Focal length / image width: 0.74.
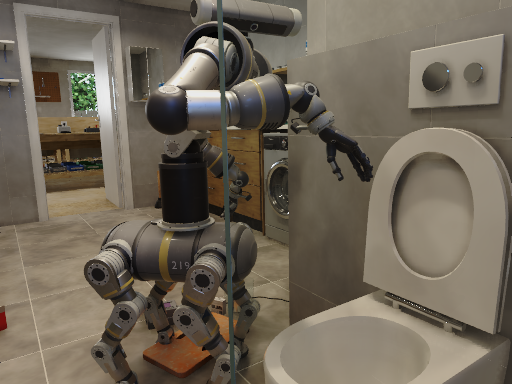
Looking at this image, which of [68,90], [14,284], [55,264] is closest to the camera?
[14,284]

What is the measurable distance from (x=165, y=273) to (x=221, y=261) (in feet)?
0.70

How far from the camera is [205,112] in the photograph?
2.453ft

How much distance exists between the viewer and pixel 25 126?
3745mm

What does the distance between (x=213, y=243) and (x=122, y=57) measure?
141.41 inches

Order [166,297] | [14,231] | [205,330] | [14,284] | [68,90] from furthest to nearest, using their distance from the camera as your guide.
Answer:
1. [68,90]
2. [14,231]
3. [14,284]
4. [166,297]
5. [205,330]

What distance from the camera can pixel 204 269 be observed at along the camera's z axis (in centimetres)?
109.8

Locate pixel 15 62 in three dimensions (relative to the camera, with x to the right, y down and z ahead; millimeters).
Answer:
(-2260, -1217, 3635)

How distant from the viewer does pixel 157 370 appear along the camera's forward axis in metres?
1.47

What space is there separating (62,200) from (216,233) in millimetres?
4499

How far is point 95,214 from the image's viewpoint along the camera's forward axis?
418.6 centimetres

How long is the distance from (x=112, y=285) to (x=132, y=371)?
375 millimetres

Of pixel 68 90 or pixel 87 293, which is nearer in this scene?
pixel 87 293

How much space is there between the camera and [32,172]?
382.8 cm

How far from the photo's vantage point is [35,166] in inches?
150.53

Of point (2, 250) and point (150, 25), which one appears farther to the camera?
point (150, 25)

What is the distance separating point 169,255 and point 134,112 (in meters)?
3.43

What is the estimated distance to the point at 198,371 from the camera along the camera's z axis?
146.1 centimetres

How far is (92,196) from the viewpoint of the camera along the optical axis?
5308 millimetres

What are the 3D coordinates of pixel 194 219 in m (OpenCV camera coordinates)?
(-0.203, 0.091, 1.274)

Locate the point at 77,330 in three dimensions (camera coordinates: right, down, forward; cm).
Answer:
(-82.1, 63.7, 177.9)

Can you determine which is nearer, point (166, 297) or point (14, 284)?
point (166, 297)

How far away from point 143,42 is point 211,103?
13.048 feet
